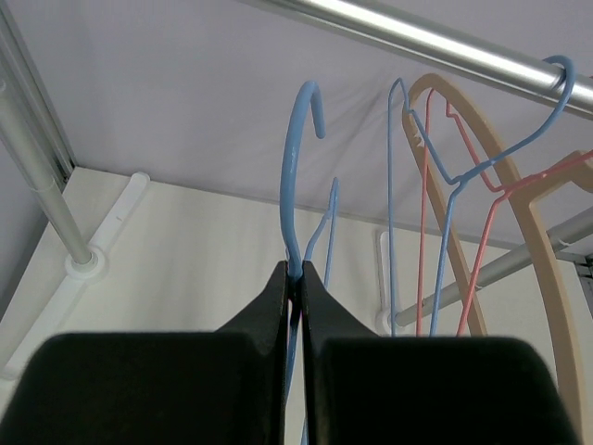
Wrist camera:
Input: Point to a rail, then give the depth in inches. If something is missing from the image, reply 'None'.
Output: <417, 37>, 7.1 inches
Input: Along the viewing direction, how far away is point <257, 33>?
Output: approx. 16.8 inches
